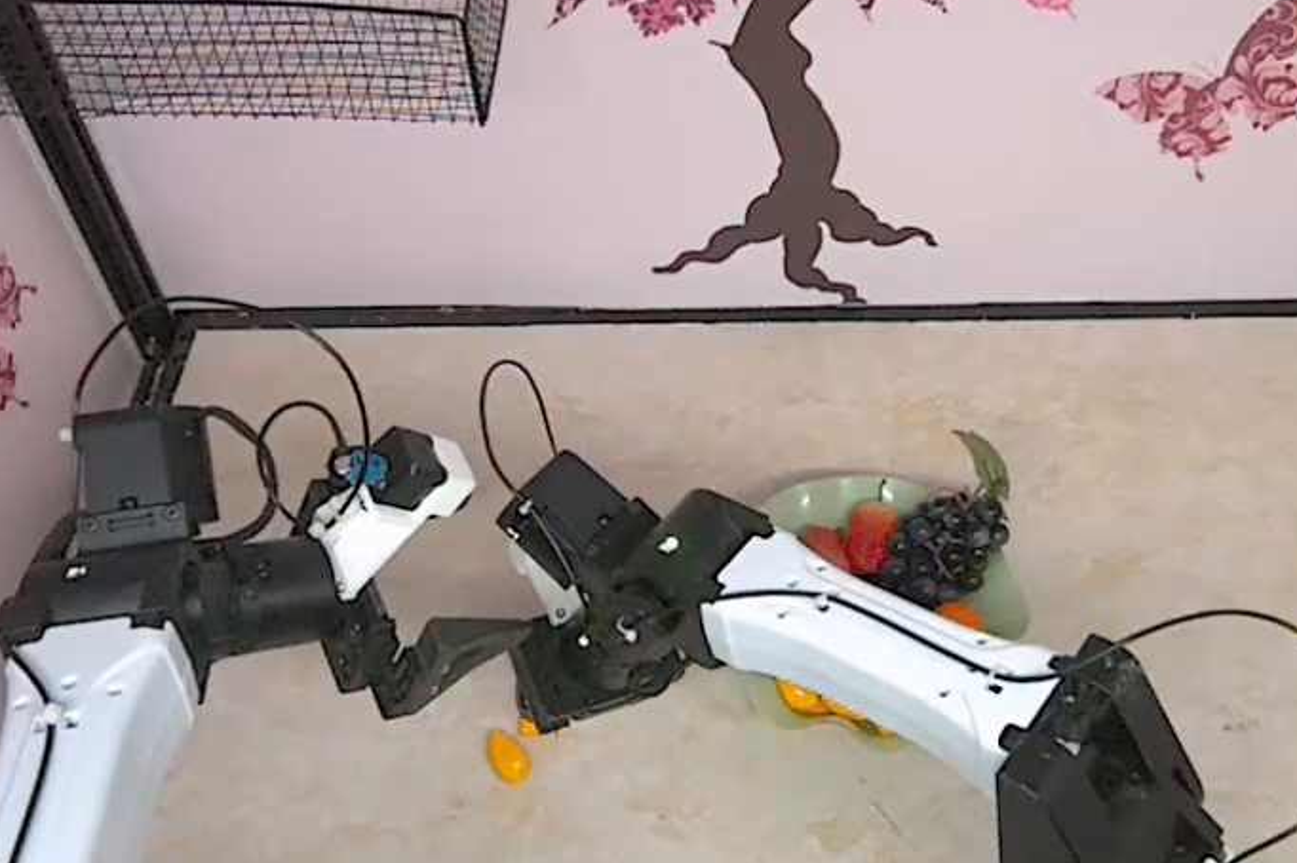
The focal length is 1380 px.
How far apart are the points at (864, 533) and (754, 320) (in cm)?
30.3
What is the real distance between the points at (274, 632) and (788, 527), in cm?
42.9
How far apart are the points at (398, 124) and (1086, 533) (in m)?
0.599
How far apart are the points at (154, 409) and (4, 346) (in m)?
0.480
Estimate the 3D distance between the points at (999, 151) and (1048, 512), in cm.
31.0
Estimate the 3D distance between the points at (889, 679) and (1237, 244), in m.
0.754
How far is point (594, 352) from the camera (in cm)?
122.0
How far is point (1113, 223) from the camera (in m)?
1.231
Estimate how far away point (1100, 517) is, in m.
1.100
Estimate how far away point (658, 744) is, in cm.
97.5
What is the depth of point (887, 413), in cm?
116.8
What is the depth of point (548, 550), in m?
0.786
